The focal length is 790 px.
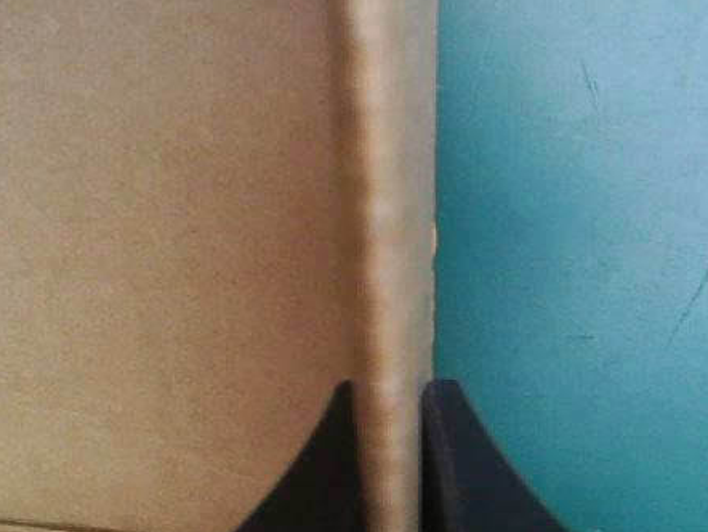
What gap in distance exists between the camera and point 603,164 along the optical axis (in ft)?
0.619

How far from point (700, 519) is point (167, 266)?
0.152 metres

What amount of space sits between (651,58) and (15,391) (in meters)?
0.161

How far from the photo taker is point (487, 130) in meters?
0.190

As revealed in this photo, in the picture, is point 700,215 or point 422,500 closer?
point 422,500

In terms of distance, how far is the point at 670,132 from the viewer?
185mm

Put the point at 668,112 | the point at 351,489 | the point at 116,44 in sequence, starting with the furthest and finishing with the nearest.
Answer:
the point at 668,112
the point at 116,44
the point at 351,489

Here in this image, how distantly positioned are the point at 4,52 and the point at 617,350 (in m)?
0.154

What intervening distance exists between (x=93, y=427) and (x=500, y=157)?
11.2 cm

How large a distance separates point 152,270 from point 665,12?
12.8 centimetres

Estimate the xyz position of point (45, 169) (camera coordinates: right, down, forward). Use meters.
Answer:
(-0.060, -0.019, 0.158)

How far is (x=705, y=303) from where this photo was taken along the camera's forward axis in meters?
0.194

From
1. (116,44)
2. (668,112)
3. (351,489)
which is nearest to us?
(351,489)

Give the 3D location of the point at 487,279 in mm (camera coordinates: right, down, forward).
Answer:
(34, 3, 199)

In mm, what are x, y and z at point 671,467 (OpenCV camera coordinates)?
(83, 52, 206)

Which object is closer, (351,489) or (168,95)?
(351,489)

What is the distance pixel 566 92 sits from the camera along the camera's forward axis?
0.186 meters

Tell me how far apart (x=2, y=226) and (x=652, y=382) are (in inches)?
6.14

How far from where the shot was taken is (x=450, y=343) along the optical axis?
20.4cm

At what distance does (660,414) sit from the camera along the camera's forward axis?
0.665 feet

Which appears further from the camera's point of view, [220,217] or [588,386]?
[588,386]

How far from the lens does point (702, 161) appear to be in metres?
0.186

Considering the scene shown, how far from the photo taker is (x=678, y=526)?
0.688 feet
